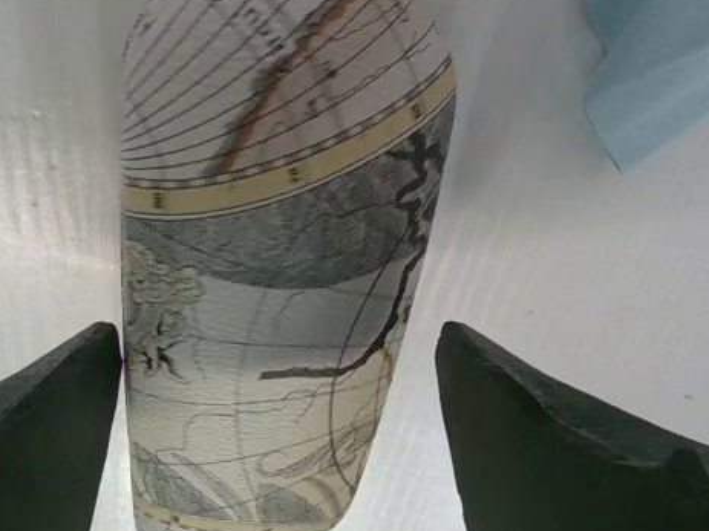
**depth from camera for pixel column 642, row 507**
roughly 7.0 cm

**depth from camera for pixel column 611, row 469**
roughly 7.7 cm

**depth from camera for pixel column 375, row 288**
roughly 12.8 cm

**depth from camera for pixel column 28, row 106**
roughly 13.5 cm

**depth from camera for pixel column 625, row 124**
roughly 14.5 cm

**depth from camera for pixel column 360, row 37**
roughly 11.1 cm

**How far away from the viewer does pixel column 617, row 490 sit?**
roughly 7.5 cm

